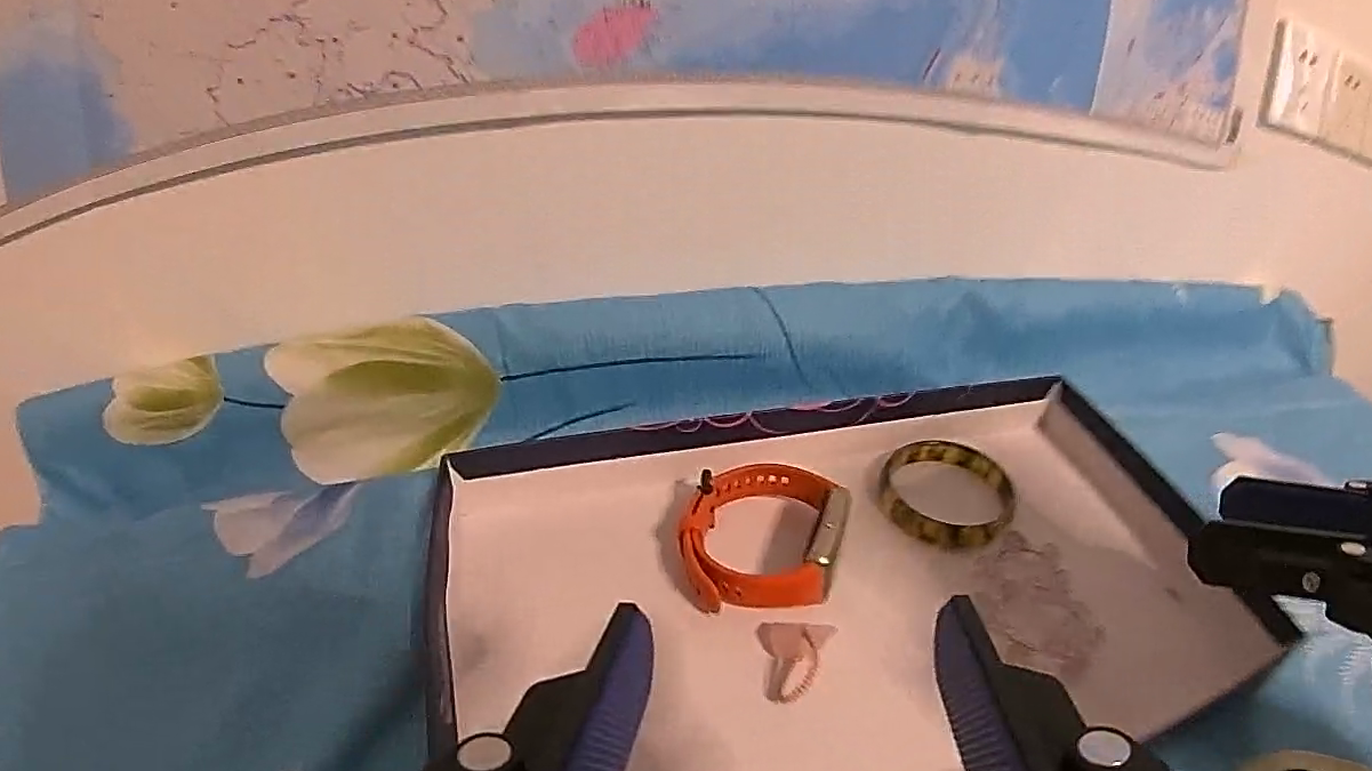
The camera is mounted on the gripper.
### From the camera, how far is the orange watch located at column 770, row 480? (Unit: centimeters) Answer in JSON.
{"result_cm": 28.9}

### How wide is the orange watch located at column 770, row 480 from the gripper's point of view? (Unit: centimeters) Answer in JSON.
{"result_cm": 5.9}

